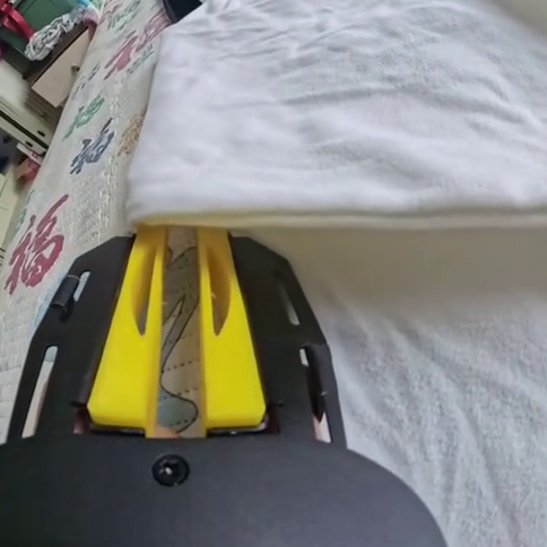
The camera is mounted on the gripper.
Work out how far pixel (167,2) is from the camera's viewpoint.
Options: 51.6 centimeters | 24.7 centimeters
51.6 centimeters
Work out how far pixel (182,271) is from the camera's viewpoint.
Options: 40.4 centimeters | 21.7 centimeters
21.7 centimeters
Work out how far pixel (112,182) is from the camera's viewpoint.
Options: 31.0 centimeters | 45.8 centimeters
31.0 centimeters
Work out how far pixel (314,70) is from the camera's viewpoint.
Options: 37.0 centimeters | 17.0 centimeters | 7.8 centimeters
17.0 centimeters
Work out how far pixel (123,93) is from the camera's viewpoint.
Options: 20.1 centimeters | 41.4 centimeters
41.4 centimeters
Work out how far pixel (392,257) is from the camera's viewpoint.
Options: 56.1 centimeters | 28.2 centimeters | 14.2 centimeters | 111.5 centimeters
14.2 centimeters
